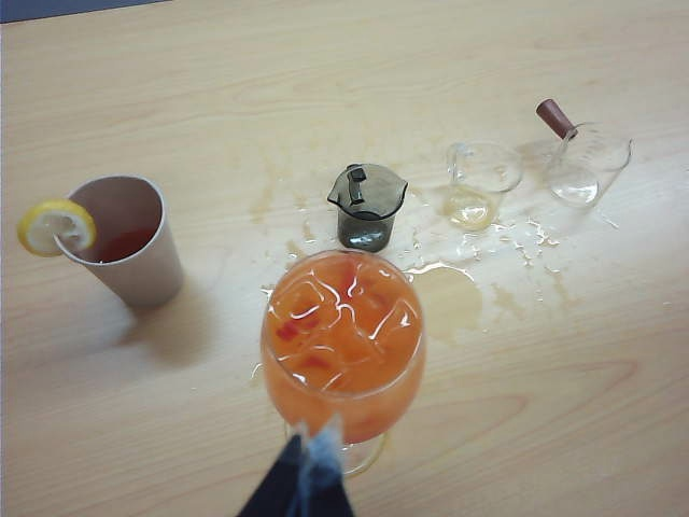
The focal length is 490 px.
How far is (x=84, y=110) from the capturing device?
0.52 meters

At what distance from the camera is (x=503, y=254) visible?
0.45 metres

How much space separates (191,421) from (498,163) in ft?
1.24

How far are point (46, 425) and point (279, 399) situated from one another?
25.3 cm

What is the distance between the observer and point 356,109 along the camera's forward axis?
0.54 m

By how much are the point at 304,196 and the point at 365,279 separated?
28.2cm

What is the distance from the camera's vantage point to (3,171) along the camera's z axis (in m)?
0.47

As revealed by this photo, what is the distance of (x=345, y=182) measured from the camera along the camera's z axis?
1.404 ft

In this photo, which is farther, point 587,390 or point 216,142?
point 216,142

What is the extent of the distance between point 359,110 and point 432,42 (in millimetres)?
150

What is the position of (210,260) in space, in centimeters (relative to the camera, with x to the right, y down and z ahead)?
(-12.7, 0.0, 43.2)

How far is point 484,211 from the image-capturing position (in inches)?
18.68

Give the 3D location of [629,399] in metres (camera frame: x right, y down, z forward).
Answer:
(0.218, 0.110, 0.389)

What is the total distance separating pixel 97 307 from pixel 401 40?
1.480 ft

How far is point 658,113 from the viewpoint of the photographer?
1.821 ft

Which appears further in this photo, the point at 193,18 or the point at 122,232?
the point at 193,18

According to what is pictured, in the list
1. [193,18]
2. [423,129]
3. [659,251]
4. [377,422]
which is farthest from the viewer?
[193,18]

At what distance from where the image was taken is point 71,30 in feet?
1.90

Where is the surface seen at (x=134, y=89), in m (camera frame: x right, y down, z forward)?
(-0.239, -0.185, 0.534)

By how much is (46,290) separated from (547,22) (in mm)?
642

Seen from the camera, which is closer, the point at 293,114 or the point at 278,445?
the point at 278,445

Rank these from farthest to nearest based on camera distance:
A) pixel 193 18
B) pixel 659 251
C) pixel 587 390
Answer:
pixel 193 18 > pixel 659 251 > pixel 587 390

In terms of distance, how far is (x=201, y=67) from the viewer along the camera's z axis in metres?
0.56
